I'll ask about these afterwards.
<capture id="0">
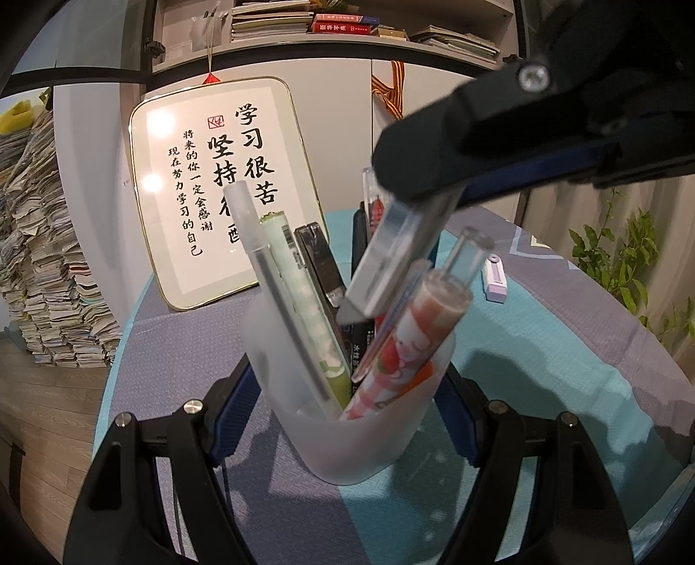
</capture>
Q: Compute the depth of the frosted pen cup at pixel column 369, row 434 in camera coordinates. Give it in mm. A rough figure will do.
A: around 79 millimetres
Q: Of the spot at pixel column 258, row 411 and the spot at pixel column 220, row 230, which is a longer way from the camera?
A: the spot at pixel column 220, row 230
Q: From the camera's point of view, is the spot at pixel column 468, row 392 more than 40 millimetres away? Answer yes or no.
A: yes
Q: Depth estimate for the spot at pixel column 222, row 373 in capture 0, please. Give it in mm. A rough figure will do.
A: around 174 millimetres
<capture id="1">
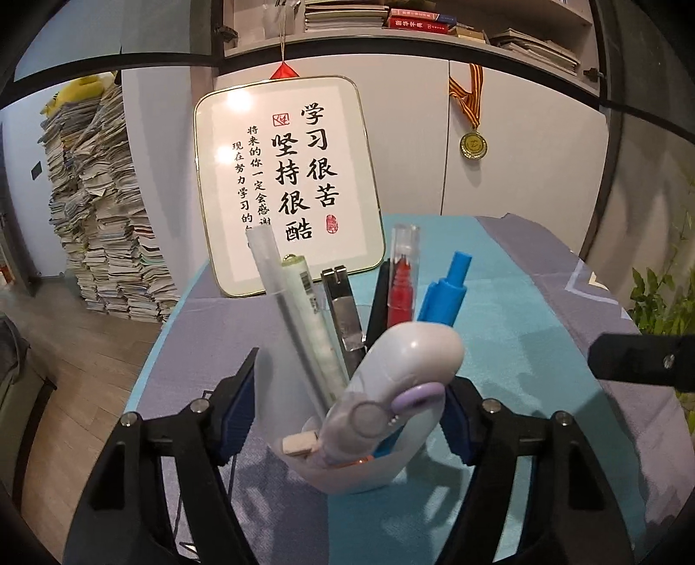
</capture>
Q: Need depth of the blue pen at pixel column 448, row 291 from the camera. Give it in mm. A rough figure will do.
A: around 79 millimetres
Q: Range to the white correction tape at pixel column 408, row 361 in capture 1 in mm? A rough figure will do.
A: around 62 millimetres
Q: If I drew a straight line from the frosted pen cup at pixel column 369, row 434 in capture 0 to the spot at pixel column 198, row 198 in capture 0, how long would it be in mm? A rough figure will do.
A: around 252 millimetres
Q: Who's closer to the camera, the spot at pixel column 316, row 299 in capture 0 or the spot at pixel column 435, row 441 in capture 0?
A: the spot at pixel column 316, row 299 in capture 0
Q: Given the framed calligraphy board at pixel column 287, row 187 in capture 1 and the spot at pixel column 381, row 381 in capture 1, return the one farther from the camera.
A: the framed calligraphy board at pixel column 287, row 187 in capture 1
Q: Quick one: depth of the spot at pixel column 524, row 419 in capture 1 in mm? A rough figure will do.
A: around 66 millimetres
